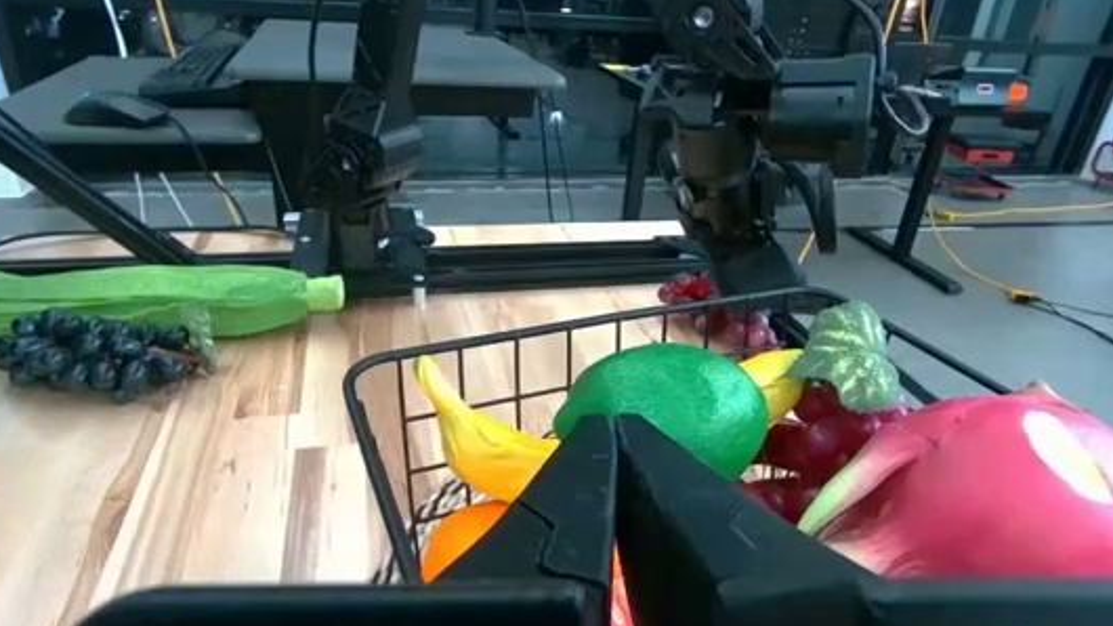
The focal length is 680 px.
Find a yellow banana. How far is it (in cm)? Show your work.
Location: (782, 393)
Edge pixels: (769, 353), (794, 404)
Size in the image = √((794 − 769)² + (404 − 353)²) = 57 px
True size ≈ 2.7 cm
Distance = focal length × true size / size in the image = 680 × 2.7 / 57 = 32.2 cm
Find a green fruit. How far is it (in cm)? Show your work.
Location: (679, 385)
Edge pixels: (579, 380), (765, 425)
Size in the image = √((765 − 579)² + (425 − 380)²) = 191 px
True size ≈ 7.4 cm
Distance = focal length × true size / size in the image = 680 × 7.4 / 191 = 26.3 cm
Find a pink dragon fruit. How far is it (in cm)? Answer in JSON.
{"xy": [996, 488], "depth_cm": 22.0}
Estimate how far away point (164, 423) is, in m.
0.445
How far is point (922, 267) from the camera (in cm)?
292.3
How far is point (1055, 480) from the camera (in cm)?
22.1
